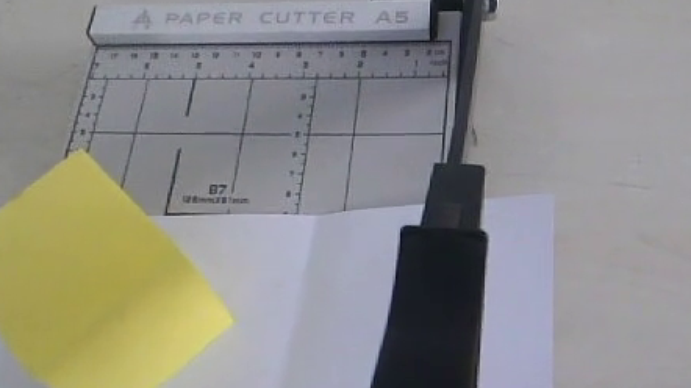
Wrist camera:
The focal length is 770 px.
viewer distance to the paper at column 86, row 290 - 10 inches
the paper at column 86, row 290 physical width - 3 inches
